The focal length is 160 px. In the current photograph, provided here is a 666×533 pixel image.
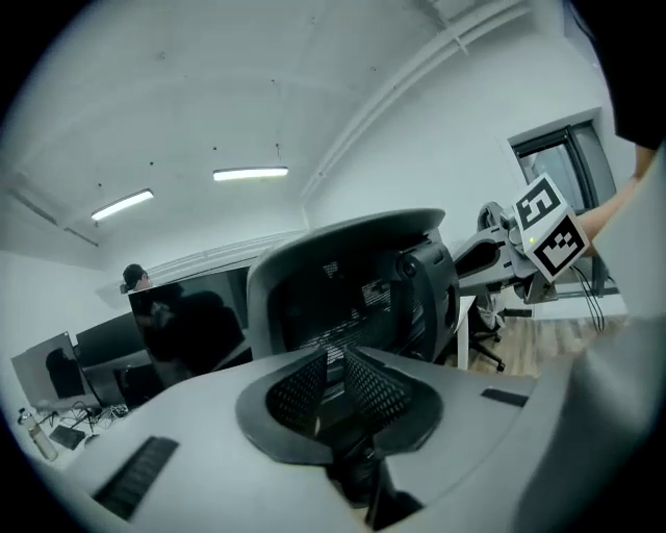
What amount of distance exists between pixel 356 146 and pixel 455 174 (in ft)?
5.694

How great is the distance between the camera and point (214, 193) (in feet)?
8.800

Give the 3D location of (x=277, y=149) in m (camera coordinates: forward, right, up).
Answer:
(2.369, -1.021, 2.172)

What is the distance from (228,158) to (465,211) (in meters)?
3.636

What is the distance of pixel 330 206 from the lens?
3.419 metres

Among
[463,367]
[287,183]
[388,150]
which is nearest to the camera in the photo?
[463,367]

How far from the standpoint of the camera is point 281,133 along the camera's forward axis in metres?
2.059

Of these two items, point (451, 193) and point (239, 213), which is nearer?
point (451, 193)

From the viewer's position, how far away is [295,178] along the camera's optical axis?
11.167 feet

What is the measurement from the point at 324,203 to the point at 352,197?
38.44 inches

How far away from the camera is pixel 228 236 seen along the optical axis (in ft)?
9.868

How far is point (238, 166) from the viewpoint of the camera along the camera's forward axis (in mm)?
2354

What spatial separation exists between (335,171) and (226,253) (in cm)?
285.8

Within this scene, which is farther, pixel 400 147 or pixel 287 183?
pixel 287 183

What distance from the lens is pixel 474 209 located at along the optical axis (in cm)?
134.1

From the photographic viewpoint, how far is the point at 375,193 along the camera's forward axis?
238.1 centimetres

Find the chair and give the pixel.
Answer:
(354, 286)

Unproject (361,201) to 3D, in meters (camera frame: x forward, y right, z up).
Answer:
(2.665, 0.507, 1.203)
